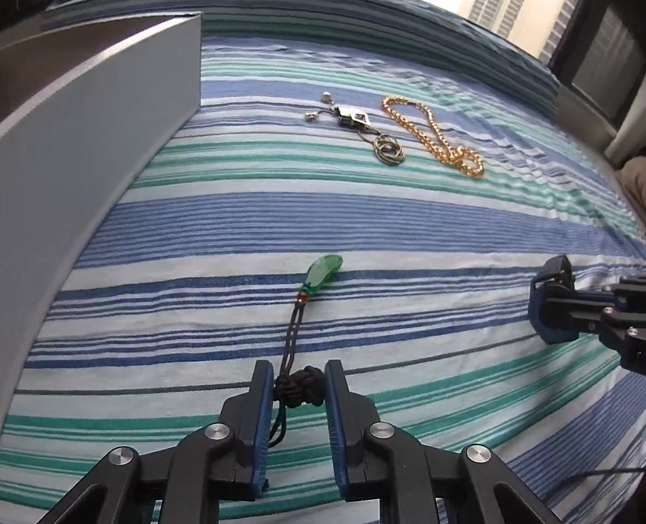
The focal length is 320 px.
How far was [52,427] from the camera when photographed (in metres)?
0.095

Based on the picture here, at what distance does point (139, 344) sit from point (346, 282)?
0.119 metres

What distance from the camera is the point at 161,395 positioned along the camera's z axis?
0.123 metres

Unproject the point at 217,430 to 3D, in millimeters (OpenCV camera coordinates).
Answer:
(-27, 43, 71)

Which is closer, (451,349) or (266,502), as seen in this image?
(266,502)

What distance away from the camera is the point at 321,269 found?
0.586 feet

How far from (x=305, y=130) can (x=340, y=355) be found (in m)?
0.205

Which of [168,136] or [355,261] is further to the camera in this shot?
[168,136]

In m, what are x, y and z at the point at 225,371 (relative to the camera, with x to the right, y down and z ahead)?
(-0.046, 0.051, 0.139)

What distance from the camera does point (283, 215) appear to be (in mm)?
204

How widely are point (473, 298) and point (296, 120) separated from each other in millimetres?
218

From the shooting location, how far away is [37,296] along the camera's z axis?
117mm

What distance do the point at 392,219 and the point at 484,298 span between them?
8.7 cm

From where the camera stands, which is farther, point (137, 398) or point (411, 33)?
point (411, 33)

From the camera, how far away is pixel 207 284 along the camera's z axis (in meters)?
0.163

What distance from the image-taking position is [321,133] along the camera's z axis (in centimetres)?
27.6

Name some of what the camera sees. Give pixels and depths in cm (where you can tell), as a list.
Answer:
- green pendant (324, 273): 17.7 cm
- gold chain (436, 131)
- grey open box (57, 164): 11.2 cm
- knot (302, 386): 11.6 cm

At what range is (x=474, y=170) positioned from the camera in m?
0.303
